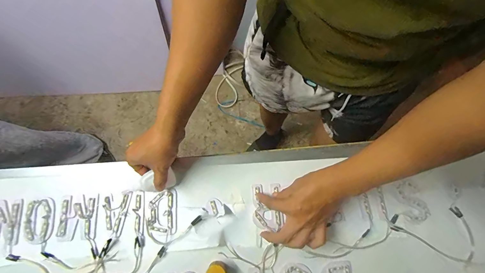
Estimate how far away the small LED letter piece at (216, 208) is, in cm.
48.6
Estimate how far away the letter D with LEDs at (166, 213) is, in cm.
48.6
